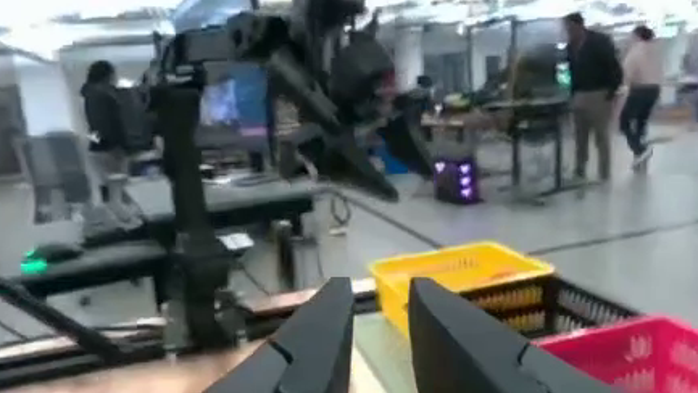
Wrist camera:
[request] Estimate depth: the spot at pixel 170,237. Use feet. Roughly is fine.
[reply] 4
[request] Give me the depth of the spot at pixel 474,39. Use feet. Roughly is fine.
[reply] 18
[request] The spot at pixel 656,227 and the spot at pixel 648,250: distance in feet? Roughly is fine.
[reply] 2
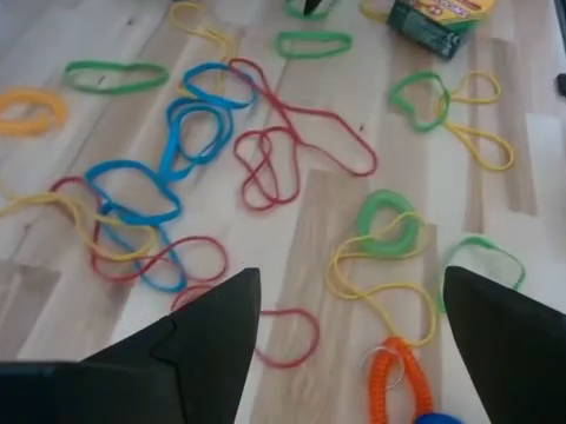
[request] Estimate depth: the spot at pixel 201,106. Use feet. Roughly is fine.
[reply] 1
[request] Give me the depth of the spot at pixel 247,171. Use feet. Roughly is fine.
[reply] 1
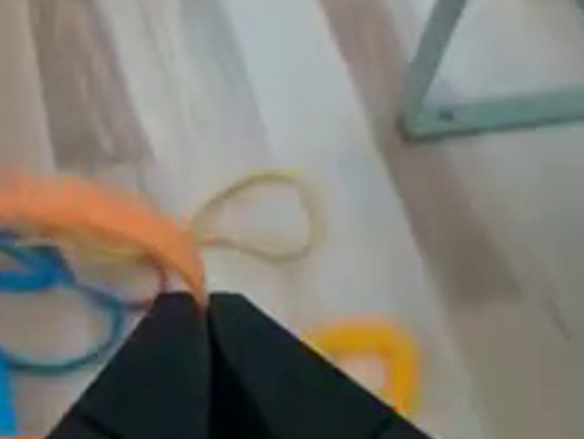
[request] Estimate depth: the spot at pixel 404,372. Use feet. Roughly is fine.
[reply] 1
